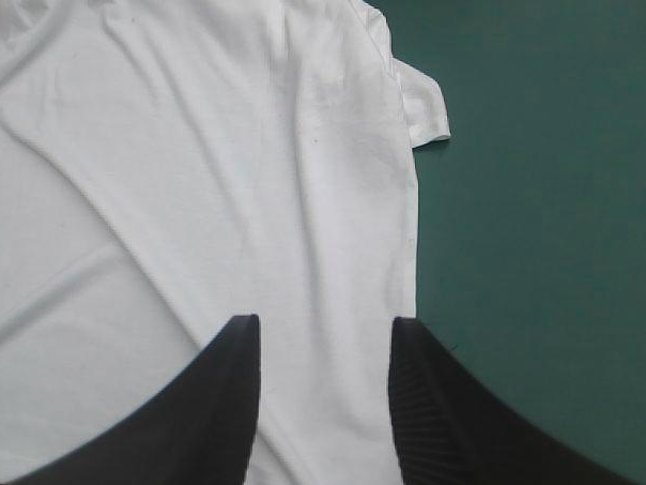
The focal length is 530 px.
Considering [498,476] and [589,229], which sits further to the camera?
[589,229]

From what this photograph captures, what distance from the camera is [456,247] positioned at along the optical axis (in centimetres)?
41.1

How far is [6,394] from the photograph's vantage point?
0.427m

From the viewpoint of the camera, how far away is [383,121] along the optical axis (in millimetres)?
452

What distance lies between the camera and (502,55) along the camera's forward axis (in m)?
0.462

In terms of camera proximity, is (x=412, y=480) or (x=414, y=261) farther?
(x=414, y=261)

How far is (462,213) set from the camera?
419 mm

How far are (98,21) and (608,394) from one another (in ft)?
1.834

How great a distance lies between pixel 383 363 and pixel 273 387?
83 millimetres

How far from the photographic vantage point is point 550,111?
436 millimetres

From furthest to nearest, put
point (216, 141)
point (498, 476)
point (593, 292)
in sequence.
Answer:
point (216, 141) > point (593, 292) > point (498, 476)

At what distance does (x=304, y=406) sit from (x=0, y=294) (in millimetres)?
276

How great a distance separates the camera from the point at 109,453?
69 millimetres

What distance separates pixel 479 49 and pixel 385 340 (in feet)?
0.897

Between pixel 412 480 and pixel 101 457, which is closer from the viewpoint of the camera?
pixel 101 457

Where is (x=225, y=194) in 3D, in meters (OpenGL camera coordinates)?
(-0.085, 0.042, -0.459)

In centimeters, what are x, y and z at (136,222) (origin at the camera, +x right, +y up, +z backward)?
(-16.3, 1.8, -46.1)

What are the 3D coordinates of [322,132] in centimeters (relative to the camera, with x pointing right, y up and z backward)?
(0.0, 9.7, -46.0)

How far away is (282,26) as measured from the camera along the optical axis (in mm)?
506

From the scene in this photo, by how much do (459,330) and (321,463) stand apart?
13.5cm

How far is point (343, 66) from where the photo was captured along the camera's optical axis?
48.2 cm

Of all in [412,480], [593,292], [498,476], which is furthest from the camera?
[593,292]

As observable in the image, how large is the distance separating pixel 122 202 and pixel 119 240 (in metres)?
0.035
